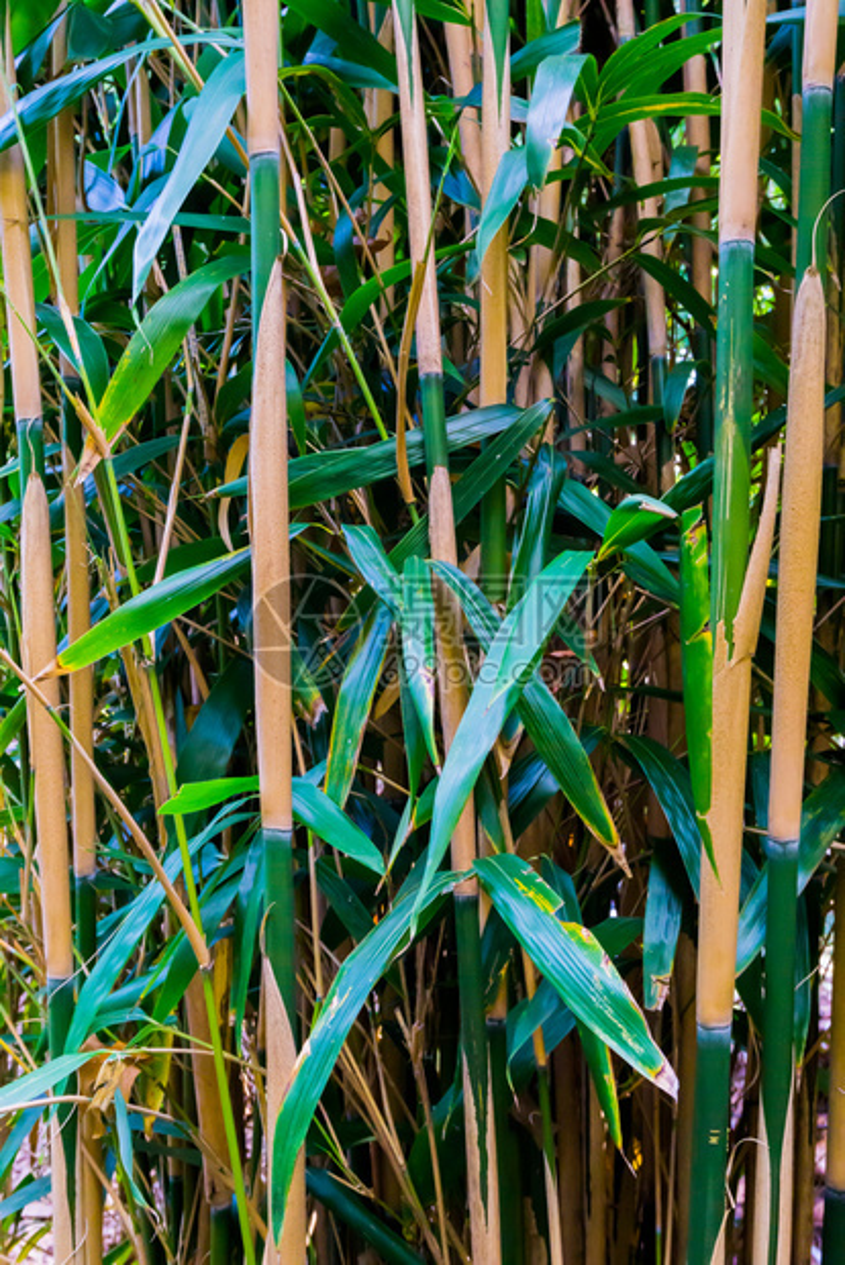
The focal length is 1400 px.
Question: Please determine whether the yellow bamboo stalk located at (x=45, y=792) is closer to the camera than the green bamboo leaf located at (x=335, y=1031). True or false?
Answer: false

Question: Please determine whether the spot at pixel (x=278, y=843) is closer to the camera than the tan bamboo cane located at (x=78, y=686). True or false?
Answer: true

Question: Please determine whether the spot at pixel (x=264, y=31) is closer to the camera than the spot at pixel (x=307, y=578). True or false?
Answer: true

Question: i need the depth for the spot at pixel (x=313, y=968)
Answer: around 121.5 centimetres

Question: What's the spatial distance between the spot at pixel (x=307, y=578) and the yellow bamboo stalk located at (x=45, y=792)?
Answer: around 27.7 centimetres

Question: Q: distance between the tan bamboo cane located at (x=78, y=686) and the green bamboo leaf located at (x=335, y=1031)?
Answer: around 39.6 centimetres

